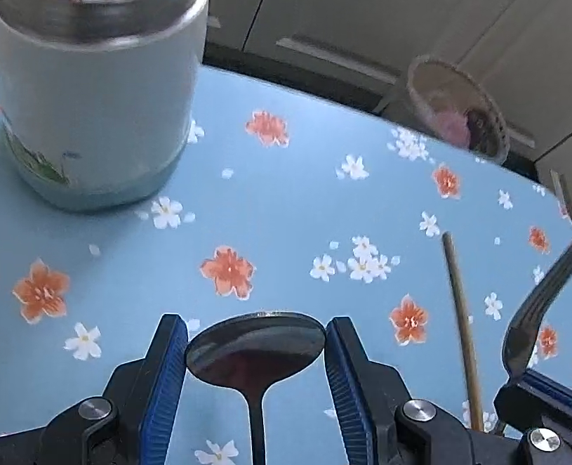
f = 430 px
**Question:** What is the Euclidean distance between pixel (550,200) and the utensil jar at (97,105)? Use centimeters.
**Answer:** 41.4

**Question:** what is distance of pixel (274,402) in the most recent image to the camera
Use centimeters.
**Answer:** 21.3

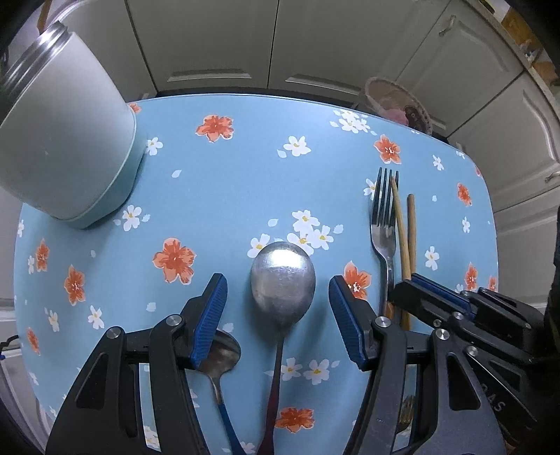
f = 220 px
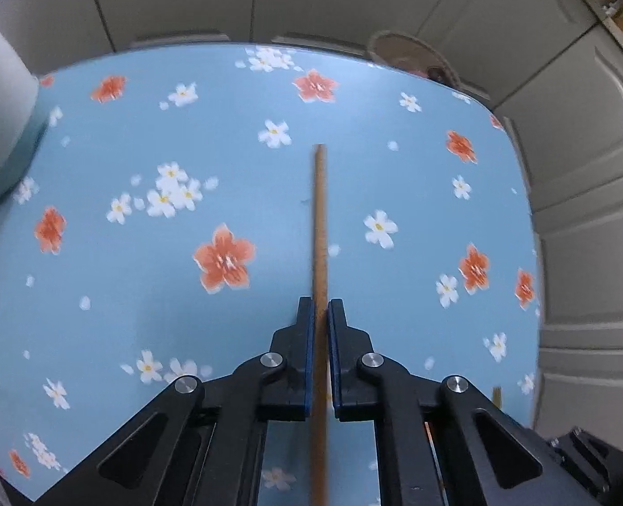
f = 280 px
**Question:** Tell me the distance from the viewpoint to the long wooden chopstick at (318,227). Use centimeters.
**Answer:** 13.9

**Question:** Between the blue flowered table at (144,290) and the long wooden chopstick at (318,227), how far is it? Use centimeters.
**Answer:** 9.5

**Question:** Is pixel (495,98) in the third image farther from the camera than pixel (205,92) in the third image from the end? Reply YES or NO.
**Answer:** YES

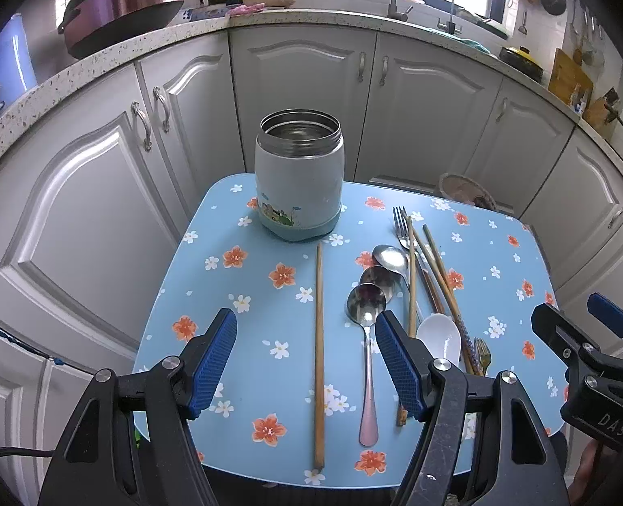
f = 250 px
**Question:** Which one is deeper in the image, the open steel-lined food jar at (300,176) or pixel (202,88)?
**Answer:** pixel (202,88)

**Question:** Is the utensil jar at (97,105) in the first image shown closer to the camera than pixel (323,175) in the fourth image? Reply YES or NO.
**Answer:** YES

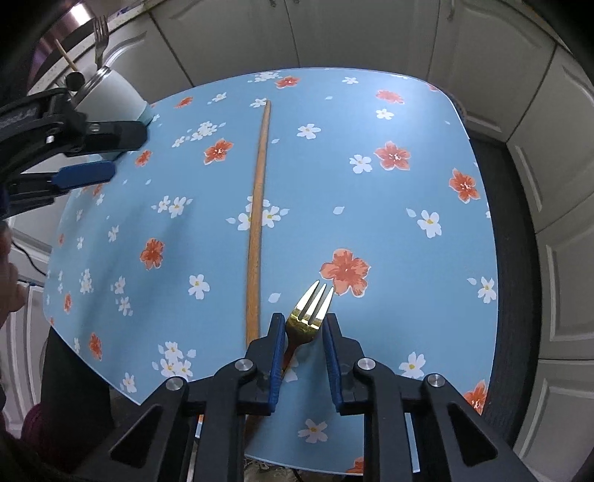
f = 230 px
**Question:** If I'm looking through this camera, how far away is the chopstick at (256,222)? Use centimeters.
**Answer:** 15.4

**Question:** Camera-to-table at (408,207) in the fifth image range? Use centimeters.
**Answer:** 14.2

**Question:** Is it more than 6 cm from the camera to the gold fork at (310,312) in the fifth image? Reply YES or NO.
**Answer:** YES

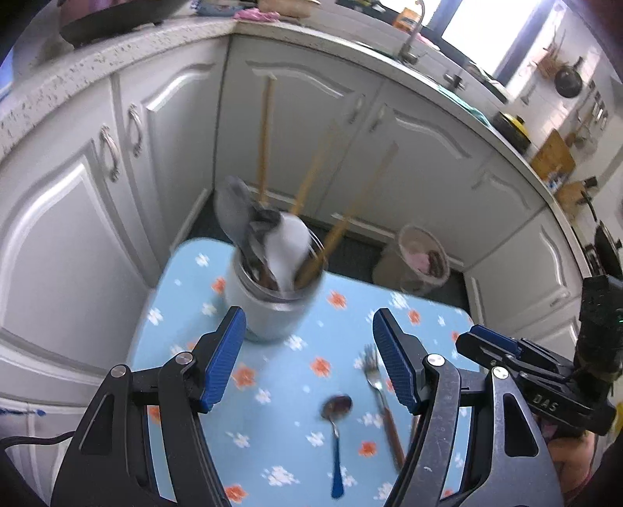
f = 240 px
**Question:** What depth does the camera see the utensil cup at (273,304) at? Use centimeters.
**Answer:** 19.9

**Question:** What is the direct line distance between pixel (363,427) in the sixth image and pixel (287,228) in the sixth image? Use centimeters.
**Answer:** 27.6

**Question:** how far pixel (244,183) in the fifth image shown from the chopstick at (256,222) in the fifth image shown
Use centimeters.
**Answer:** 3.8

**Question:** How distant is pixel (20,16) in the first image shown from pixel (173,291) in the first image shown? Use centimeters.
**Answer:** 15.1

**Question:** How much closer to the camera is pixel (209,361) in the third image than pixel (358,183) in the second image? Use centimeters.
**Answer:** 3.5

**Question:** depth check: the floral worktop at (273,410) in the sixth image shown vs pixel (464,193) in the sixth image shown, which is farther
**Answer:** pixel (464,193) in the sixth image shown

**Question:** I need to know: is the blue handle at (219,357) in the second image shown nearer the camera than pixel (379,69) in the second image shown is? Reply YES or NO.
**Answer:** YES

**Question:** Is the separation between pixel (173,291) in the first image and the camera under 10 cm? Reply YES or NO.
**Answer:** NO

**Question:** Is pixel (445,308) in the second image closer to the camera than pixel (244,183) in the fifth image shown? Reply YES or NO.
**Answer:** YES

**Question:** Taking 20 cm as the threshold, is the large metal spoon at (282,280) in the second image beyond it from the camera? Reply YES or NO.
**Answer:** NO

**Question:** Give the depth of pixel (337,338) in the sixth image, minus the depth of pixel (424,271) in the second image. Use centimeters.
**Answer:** 17.4

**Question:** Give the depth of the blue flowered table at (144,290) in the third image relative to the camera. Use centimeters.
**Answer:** 11.8

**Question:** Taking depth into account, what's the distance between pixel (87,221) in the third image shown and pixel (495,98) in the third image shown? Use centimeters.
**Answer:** 118.7

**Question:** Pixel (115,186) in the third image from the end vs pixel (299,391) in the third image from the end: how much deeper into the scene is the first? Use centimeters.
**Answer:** 11.2

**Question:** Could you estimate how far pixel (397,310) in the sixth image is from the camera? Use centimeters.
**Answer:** 37.6

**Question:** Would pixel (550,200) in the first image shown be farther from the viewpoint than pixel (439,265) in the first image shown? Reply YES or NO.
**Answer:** YES

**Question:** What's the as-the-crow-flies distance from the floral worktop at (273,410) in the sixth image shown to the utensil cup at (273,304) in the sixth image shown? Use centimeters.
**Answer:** 15.1

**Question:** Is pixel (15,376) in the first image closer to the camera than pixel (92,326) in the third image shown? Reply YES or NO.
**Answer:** NO

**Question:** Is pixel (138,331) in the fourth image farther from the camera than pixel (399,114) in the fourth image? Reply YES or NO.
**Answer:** NO

